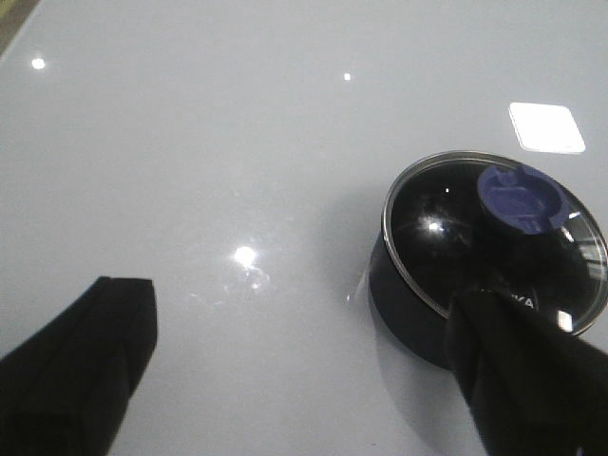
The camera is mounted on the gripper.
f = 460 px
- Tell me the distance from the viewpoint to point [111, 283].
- 0.10m
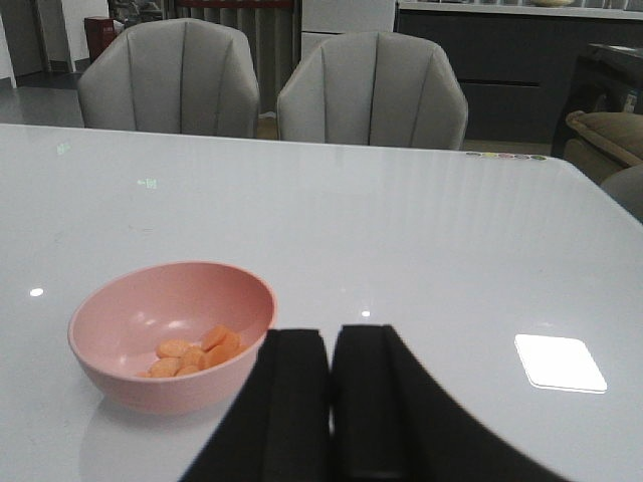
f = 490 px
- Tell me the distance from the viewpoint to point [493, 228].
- 0.61m
